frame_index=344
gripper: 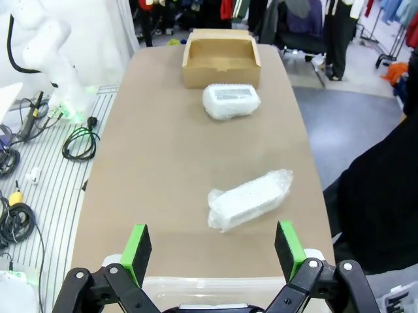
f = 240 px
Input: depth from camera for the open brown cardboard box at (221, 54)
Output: about 33.0 inches
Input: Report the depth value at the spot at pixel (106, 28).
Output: about 60.9 inches
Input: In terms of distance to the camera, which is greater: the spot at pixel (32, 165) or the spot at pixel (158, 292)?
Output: the spot at pixel (32, 165)
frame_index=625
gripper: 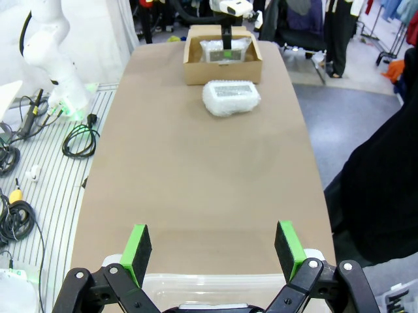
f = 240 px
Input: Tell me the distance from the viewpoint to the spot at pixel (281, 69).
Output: about 31.5 inches
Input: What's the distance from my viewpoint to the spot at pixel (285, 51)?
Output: about 97.3 inches
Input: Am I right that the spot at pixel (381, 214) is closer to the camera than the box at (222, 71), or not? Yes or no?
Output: yes
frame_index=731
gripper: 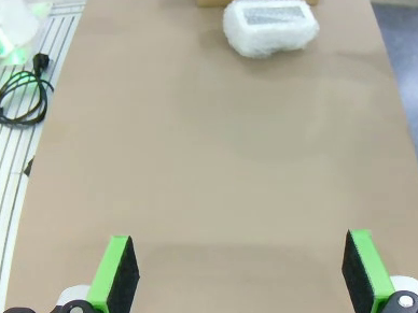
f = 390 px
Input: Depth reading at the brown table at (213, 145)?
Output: about 22.8 inches
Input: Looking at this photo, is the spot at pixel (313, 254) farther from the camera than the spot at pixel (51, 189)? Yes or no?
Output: no
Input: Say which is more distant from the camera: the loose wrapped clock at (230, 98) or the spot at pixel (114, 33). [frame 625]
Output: the spot at pixel (114, 33)
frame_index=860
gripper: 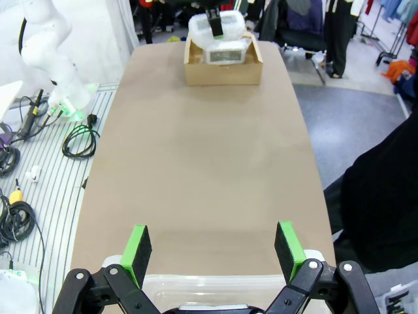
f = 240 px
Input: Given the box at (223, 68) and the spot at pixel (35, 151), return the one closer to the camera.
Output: the box at (223, 68)
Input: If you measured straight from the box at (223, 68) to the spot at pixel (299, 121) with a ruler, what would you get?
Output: about 10.8 inches
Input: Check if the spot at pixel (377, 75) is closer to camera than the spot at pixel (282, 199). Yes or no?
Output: no
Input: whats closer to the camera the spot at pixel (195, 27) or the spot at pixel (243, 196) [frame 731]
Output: the spot at pixel (243, 196)
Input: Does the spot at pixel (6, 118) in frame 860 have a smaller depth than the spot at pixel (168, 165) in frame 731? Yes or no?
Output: no
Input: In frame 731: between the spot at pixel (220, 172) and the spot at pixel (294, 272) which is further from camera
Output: the spot at pixel (220, 172)
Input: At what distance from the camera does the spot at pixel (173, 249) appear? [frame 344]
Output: about 18.7 inches
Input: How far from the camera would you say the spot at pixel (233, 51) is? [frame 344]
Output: about 32.3 inches
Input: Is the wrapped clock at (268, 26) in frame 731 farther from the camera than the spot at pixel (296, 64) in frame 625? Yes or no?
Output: no
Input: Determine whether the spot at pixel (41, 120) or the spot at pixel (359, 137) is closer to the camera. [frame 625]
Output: the spot at pixel (41, 120)
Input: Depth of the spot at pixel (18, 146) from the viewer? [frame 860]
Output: about 32.3 inches
